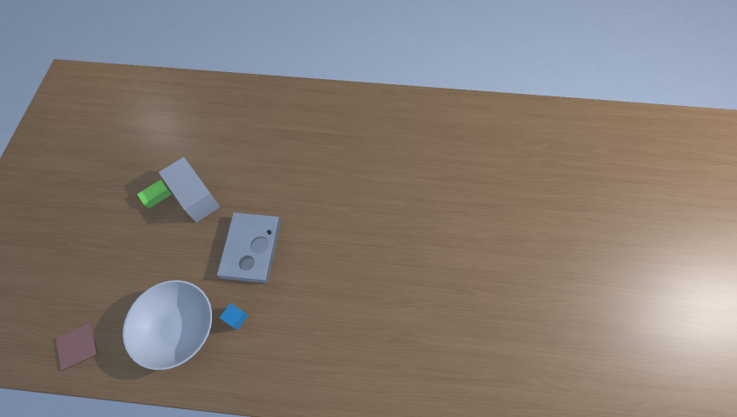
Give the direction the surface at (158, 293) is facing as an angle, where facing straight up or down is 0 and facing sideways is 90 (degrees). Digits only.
60
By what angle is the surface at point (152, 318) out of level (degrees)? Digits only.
39
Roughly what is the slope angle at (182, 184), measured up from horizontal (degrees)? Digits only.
0
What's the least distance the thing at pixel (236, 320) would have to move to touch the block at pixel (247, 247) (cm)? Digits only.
4.8
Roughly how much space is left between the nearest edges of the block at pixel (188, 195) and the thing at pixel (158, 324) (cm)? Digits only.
12.8
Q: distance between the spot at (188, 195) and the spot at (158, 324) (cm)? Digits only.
23.3
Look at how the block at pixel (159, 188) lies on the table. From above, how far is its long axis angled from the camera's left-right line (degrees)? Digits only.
39
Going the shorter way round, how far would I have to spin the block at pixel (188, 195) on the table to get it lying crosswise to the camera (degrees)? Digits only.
51
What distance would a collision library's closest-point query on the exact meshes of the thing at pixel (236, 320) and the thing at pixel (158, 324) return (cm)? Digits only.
1.2
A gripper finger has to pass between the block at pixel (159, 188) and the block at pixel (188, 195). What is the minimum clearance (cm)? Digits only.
0.7
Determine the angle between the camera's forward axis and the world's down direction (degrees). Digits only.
25
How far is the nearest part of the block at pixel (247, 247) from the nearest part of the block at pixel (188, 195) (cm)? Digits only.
4.1
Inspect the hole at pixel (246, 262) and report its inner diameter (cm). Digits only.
2.8
